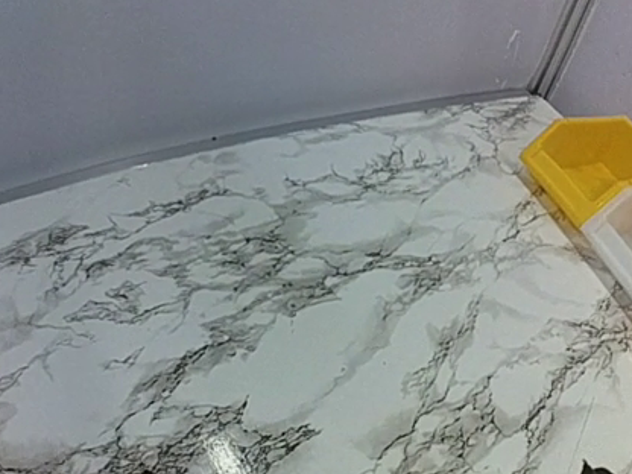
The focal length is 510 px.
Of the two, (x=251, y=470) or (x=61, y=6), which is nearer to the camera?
(x=251, y=470)

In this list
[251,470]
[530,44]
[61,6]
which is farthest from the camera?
[530,44]

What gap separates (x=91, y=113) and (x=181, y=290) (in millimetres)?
208

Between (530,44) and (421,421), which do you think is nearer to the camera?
(421,421)

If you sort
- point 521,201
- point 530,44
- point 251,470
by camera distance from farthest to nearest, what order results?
point 530,44 > point 521,201 > point 251,470

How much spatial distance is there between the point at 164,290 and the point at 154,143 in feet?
0.65

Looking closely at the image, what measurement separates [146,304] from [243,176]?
17.5 centimetres

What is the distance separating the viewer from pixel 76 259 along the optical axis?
42.2cm

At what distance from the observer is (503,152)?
1.999ft

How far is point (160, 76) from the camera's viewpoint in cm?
48.1

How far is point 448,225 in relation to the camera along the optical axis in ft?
1.67

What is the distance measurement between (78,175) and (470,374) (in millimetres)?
421

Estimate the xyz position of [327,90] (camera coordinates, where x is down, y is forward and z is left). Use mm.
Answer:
(-175, 596, -12)

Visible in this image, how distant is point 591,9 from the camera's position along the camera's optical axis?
0.65 m

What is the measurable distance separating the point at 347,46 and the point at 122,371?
1.371ft

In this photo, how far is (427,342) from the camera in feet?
1.34

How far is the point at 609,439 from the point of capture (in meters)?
0.36

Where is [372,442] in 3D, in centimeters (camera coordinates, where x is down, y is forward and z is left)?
(14.8, 34.7, -3.9)

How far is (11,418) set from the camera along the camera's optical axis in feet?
1.05

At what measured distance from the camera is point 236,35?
19.19 inches

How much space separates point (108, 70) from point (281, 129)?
0.690 ft

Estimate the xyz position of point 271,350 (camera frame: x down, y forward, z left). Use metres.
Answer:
(0.087, 0.389, 0.035)

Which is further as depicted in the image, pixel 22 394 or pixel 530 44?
pixel 530 44
